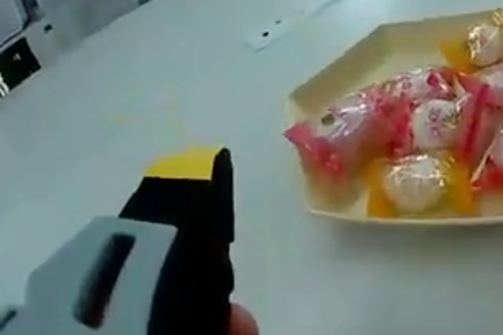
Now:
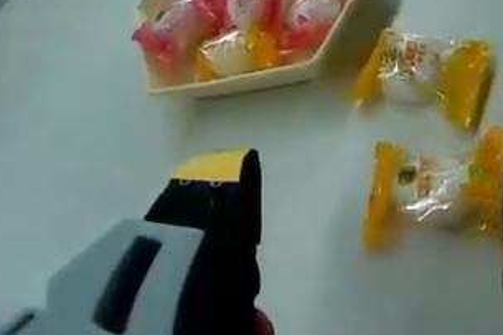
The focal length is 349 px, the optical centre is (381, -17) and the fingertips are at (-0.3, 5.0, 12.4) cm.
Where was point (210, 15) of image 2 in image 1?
[389, 132]
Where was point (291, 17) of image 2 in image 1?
[500, 155]
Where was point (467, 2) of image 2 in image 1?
out of view
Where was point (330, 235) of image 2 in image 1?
out of view
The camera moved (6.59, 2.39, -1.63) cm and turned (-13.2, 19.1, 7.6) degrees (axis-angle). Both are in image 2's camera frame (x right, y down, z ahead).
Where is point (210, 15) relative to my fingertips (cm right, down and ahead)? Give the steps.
In image 1: (389, 132)
Lens distortion: too large to triangulate
Depth by eye ≈ 22.5 cm
Right of the camera ≈ -12.2 cm
Down from the camera ≈ 2.3 cm
Offset = (right, down, depth) − fingertips = (-12.2, 2.3, 22.5) − (-0.3, 5.0, 12.4) = (-11.9, -2.7, 10.1) cm
Would closing now pinch that exact spot? no
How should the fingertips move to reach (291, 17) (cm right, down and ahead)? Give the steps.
In image 1: (500, 155)
Lens distortion: too large to triangulate
Depth by eye ≈ 20.3 cm
Right of the camera ≈ -5.4 cm
Down from the camera ≈ 2.0 cm
Offset = (right, down, depth) − fingertips = (-5.4, 2.0, 20.3) − (-0.3, 5.0, 12.4) = (-5.1, -3.0, 7.9) cm
Would closing now pinch that exact spot? no
